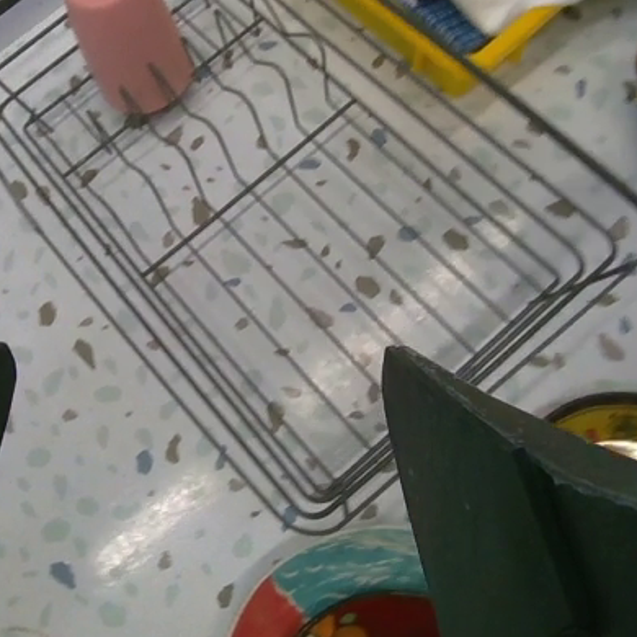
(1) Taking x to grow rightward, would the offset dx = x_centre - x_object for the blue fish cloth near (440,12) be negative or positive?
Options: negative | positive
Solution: negative
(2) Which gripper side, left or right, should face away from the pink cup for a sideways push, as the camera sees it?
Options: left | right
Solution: right
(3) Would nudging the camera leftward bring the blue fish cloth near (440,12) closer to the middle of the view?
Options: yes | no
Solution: no
